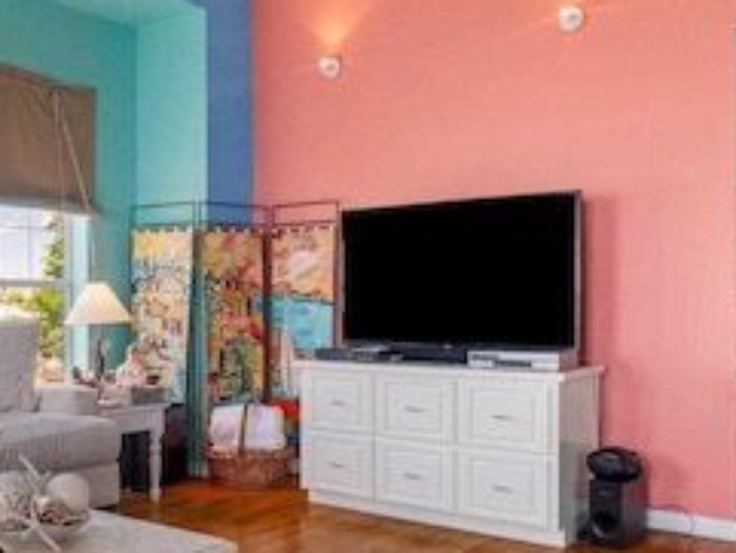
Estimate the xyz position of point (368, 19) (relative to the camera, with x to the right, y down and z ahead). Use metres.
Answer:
(-0.04, -1.49, 5.11)

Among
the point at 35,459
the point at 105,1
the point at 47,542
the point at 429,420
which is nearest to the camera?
the point at 47,542

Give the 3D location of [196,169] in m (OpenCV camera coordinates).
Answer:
(-1.08, -0.66, 5.21)

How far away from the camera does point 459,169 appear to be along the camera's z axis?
479cm

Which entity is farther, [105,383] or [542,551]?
[105,383]

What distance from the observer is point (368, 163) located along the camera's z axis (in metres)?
5.09

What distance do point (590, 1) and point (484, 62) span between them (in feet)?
1.89

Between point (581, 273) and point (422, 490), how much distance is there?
1305 mm

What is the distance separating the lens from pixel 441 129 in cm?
485

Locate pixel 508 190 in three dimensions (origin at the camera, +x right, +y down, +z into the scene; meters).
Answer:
(0.68, -0.43, 4.64)

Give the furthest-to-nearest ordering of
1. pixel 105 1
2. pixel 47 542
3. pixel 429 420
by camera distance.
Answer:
1. pixel 105 1
2. pixel 429 420
3. pixel 47 542

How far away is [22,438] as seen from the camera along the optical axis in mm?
3489

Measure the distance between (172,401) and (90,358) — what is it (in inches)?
25.2

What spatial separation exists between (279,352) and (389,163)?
1316mm

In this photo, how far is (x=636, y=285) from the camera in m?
4.37

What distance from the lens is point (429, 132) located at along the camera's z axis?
16.0 ft

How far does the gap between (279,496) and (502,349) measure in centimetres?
144

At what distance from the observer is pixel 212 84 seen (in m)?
5.26

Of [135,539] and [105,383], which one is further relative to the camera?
[105,383]

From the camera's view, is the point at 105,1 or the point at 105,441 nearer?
the point at 105,441

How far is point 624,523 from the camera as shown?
3.95 metres

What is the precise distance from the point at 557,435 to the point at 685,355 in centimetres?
80

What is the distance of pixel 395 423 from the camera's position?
4254 mm
